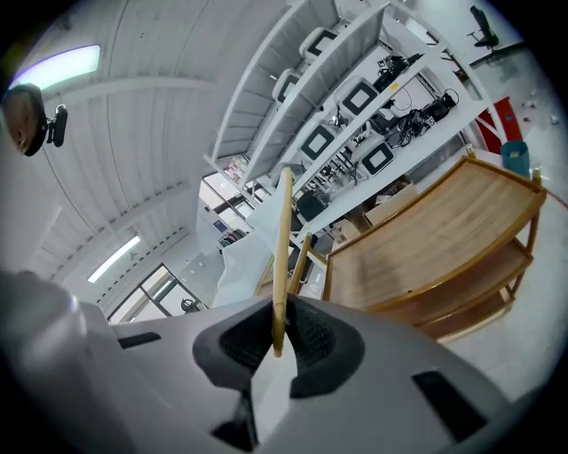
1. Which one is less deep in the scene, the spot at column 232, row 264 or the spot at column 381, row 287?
the spot at column 232, row 264
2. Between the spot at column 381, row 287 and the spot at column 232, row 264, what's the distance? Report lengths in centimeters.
34 cm
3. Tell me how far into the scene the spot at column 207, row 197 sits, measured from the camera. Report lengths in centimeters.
473 cm
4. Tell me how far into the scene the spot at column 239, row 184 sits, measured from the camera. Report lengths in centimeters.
122 cm
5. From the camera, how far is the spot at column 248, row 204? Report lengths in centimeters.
588 cm
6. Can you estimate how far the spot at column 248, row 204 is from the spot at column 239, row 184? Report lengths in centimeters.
485 cm
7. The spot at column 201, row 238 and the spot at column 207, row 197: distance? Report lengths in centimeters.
186 cm
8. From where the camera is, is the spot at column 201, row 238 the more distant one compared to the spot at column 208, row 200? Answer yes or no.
no
